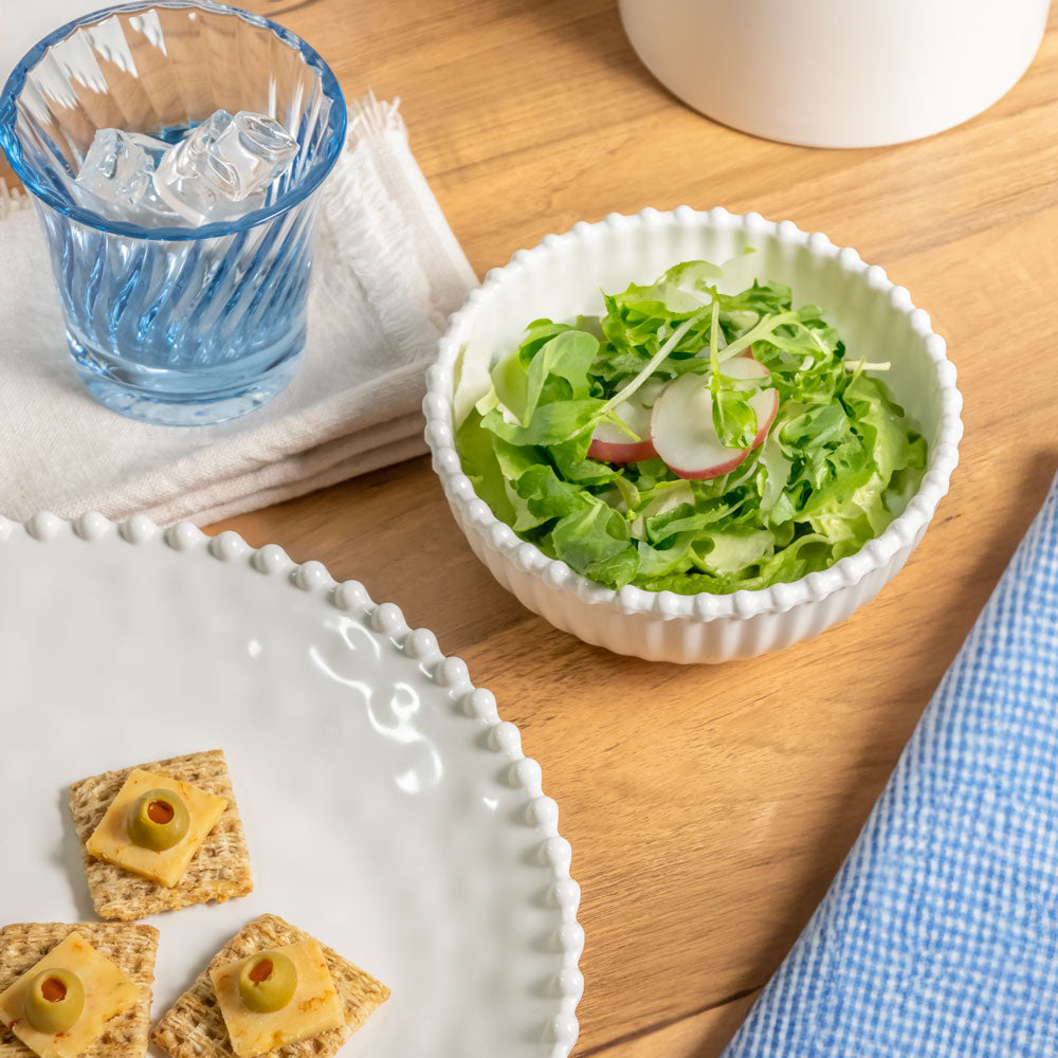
Q: I want to know how far the ice cube near <224, 166> is from the cracker near <205, 863>. Answer in inches.
A: Estimated: 8.3 in.
Q: I want to know how far the radish slice near <696, 423> is from the cheese slice on cracker near <148, 858>. Answer in inches.
A: Estimated: 7.5 in.
Q: Tell me if the cracker near <205, 863> is wider than 2.8 in.
A: Nope.
Q: What width must the gripper clear to close on the ice cube near <224, 166>? Answer in inches.
A: Close to 1.2 in.
Q: How wide does the cream colored bowl near <639, 261> measure? Answer in inches.
A: About 6.2 in across.
Q: distance from camera to the radish slice near <696, 423>? Answer in inches.
A: Maybe 22.6 in.
